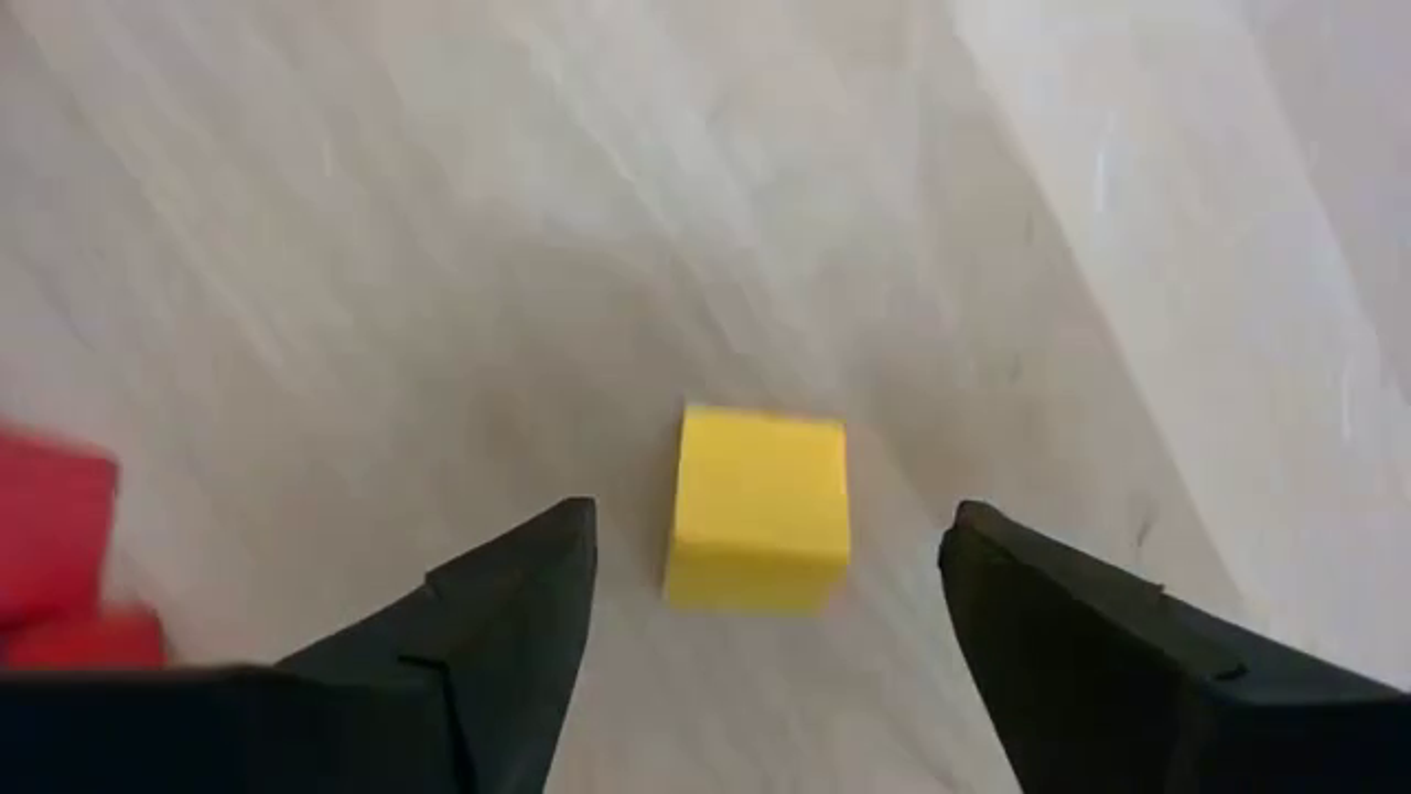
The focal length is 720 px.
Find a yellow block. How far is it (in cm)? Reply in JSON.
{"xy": [759, 508], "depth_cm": 12.5}
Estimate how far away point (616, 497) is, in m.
0.141
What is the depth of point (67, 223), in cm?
12.9
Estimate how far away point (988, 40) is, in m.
0.132
